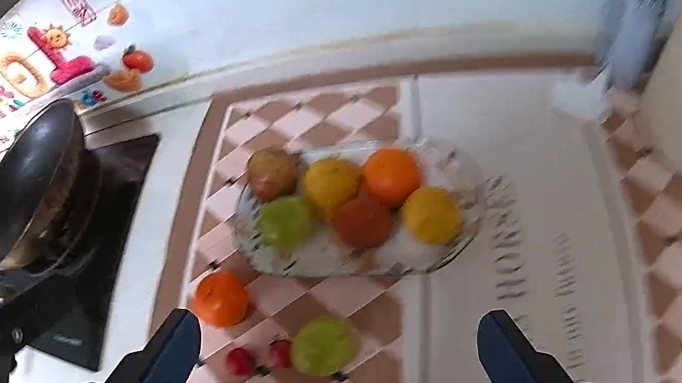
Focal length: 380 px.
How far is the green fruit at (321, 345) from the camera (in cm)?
34.7
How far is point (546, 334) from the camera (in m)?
0.32
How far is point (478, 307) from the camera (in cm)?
34.7
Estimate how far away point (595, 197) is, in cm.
36.0
